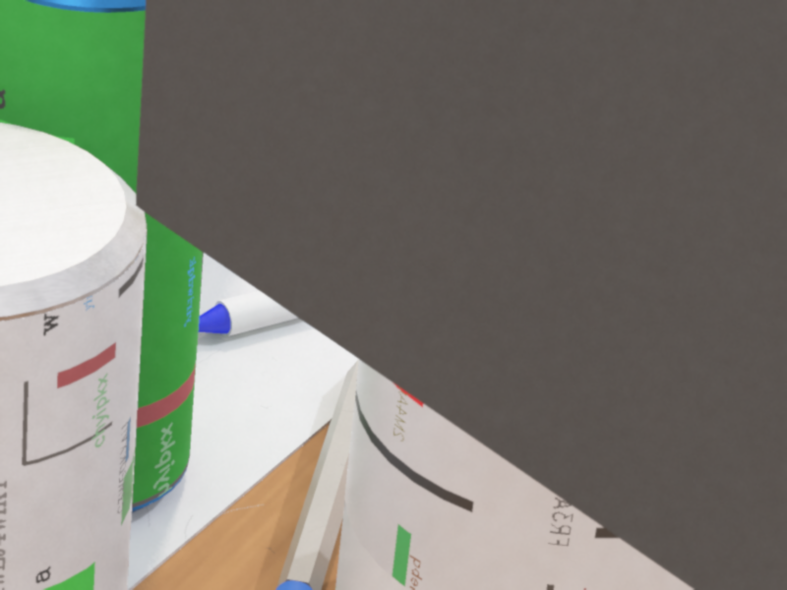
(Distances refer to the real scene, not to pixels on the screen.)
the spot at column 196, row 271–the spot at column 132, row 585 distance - 7.0 centimetres.
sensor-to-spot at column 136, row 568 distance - 58.0 centimetres.
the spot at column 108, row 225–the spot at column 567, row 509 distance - 10.2 centimetres.
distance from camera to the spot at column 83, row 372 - 48.3 centimetres.
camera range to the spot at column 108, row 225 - 48.9 centimetres.
